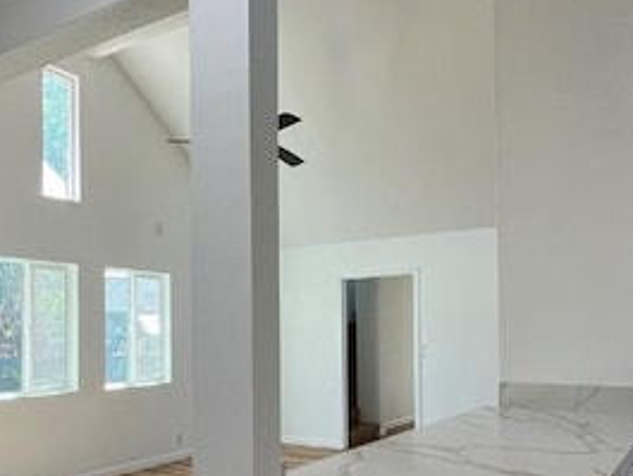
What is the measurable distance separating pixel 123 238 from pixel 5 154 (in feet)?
4.57

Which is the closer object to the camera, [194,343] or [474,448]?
[194,343]

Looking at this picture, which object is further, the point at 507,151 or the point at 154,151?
the point at 154,151

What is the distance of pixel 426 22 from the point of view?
5099 mm

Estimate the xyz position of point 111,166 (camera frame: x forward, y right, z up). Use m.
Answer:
(6.38, -2.04, 0.66)

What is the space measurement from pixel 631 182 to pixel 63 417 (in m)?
4.83

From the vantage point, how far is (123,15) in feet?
6.12

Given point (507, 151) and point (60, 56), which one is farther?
point (507, 151)

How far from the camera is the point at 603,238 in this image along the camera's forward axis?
3.36 m

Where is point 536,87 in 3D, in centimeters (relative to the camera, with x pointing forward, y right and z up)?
(363, 120, 79)

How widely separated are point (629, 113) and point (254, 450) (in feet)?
9.42

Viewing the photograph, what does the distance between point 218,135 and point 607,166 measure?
257 cm

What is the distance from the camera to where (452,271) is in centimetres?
677

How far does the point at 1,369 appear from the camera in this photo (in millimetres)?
5189

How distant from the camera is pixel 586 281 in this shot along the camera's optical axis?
11.1ft

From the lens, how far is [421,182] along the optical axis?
20.6ft

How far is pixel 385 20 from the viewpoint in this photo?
519cm

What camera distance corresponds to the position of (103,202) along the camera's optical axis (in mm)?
6228

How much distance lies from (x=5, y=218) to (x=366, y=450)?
4.20 m

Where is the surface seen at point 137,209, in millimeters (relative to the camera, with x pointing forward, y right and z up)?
(6596, -1858, 248)

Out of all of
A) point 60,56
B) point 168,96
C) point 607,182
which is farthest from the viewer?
point 168,96

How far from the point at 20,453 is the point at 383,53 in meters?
4.48

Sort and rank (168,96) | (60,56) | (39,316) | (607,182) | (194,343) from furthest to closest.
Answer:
(168,96) > (39,316) > (607,182) > (60,56) > (194,343)
